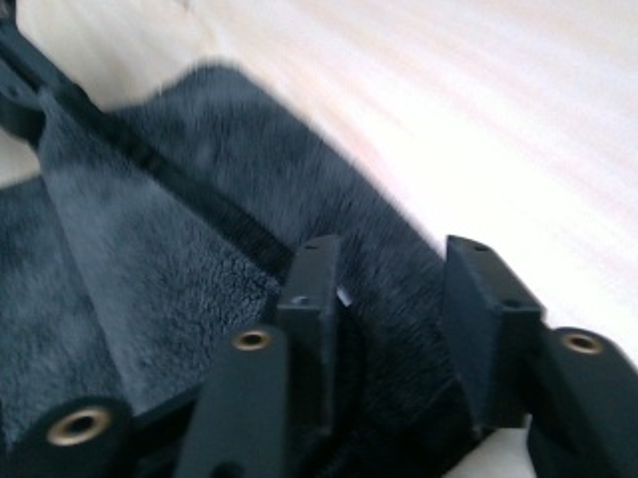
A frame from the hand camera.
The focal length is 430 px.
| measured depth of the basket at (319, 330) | no basket in view |
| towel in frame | yes |
